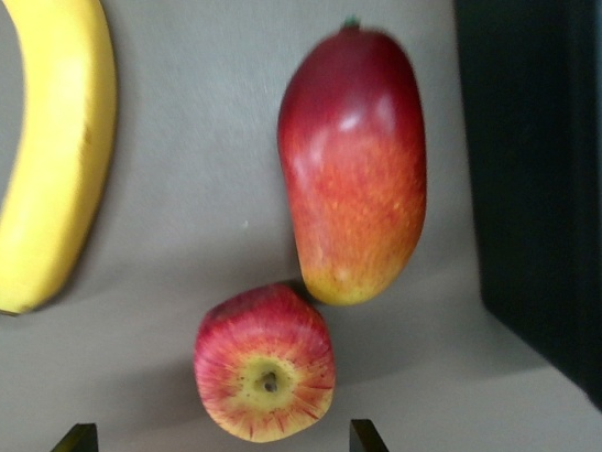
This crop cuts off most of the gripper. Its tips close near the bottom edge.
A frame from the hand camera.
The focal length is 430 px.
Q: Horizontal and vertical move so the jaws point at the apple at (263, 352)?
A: 0.6in to the right and 1.0in up, then it's aligned.
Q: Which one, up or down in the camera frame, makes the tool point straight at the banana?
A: The gripper should go up.
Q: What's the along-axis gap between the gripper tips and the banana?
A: Approximately 1.2in.
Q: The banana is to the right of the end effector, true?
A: no
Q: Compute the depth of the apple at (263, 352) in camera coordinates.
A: That's 7.2in.
